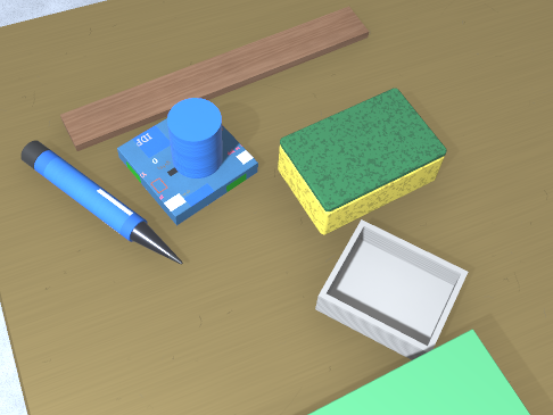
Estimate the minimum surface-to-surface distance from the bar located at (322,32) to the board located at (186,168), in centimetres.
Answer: 0.5 cm
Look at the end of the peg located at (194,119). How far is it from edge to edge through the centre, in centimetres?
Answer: 3.7 cm
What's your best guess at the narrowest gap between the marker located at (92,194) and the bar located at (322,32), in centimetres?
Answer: 1.5 cm
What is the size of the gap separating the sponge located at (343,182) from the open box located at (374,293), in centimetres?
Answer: 1.1 cm
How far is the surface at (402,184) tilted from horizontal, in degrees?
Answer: 90 degrees
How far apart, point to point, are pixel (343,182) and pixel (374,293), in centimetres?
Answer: 8.0 cm
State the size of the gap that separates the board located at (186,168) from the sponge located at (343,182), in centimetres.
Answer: 1.5 cm
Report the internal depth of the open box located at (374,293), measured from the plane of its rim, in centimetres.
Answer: 2.0 cm
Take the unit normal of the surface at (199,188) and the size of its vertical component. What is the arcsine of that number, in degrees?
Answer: 90 degrees
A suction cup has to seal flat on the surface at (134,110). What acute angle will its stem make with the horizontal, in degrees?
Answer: 90 degrees
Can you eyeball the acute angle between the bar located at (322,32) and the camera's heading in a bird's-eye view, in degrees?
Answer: 57 degrees
